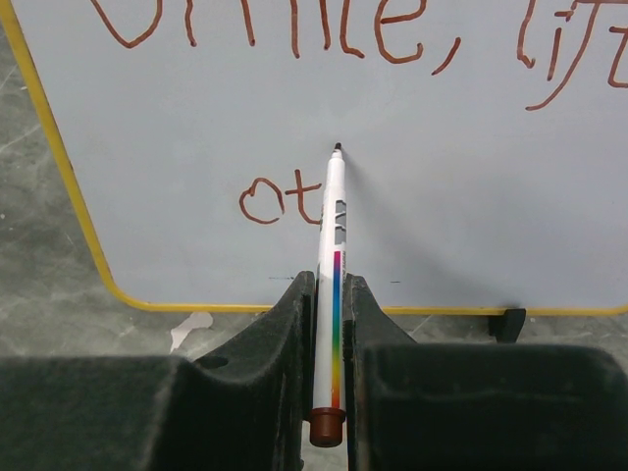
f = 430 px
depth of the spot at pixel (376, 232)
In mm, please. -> 238 mm
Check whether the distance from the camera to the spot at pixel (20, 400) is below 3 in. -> Yes
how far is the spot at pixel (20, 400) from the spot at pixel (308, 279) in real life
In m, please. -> 0.112 m
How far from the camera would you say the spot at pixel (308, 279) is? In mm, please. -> 144 mm
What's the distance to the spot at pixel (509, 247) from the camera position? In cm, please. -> 24.1 cm
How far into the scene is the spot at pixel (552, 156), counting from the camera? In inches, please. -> 8.0 in
